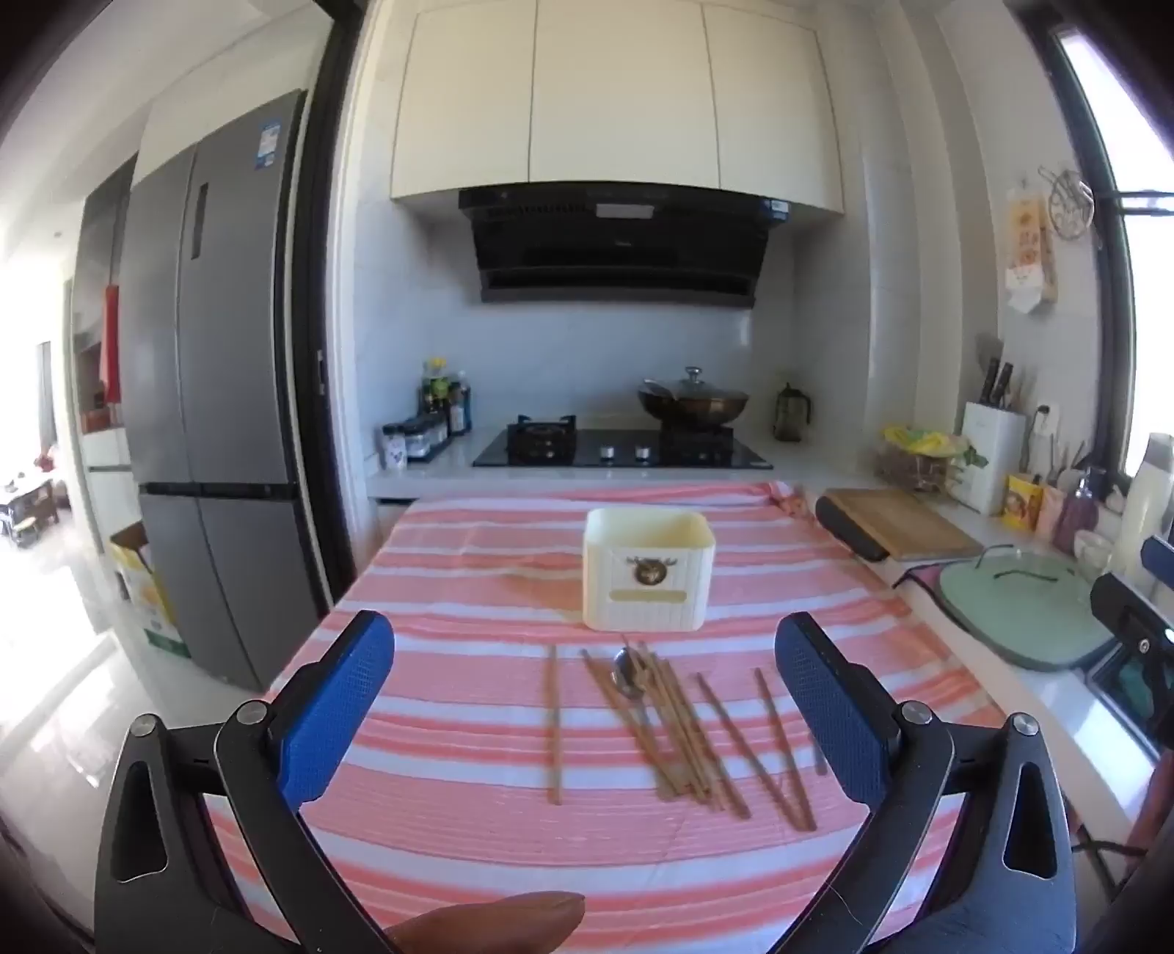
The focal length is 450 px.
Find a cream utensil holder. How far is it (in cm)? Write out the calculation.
Pixel: (646, 558)
Edges: (583, 568), (711, 570)
Size in the image = √((711 - 583)² + (570 - 568)²) = 128 px
Physical size ≈ 15.4 cm
Depth = focal length × physical size / size in the image = 450 × 15.4 / 128 = 54.1 cm
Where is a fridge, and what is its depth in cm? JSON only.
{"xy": [218, 412], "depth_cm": 88.0}
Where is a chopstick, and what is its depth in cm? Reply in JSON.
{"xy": [552, 667], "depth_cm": 49.2}
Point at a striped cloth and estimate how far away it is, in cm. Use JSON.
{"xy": [434, 813], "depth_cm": 29.1}
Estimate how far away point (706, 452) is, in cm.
117.6
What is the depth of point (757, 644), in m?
0.519
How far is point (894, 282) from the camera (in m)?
0.892
